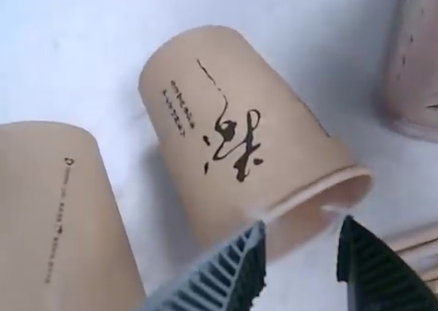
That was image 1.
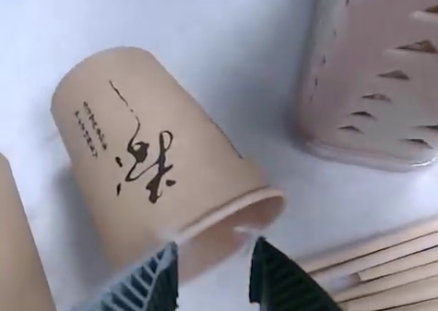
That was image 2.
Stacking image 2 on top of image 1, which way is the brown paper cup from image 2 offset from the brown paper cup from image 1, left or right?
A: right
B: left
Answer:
B
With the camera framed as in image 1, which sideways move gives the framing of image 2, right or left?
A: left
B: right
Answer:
B
